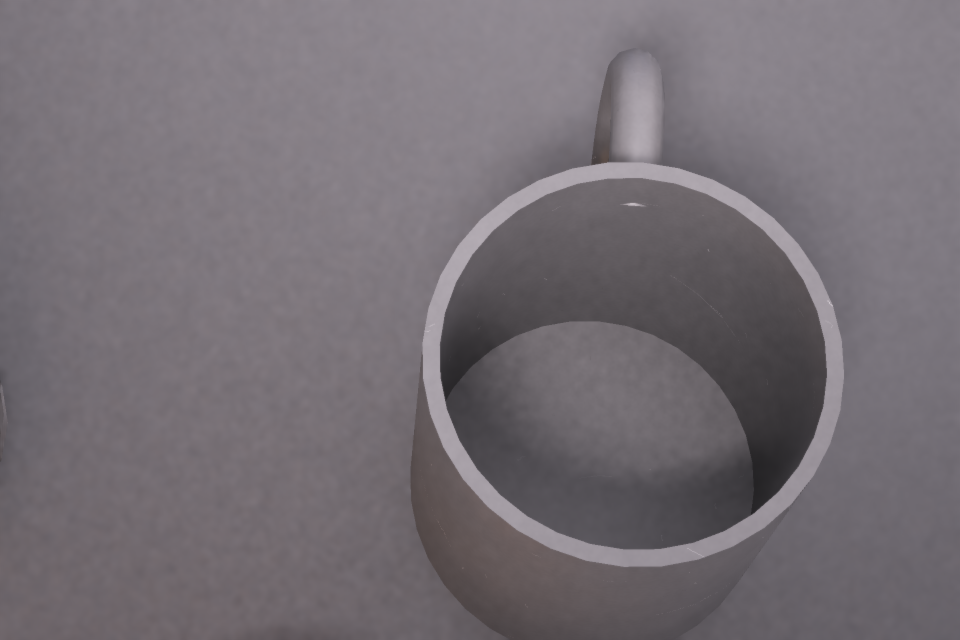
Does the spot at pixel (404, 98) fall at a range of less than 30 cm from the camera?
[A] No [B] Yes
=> [A]
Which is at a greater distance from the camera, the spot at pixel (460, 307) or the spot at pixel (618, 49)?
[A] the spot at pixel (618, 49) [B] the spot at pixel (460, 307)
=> [A]
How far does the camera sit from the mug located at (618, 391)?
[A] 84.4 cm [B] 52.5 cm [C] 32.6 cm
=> [B]
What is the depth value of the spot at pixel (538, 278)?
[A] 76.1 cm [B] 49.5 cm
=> [B]
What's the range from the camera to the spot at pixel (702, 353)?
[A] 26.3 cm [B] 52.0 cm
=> [B]
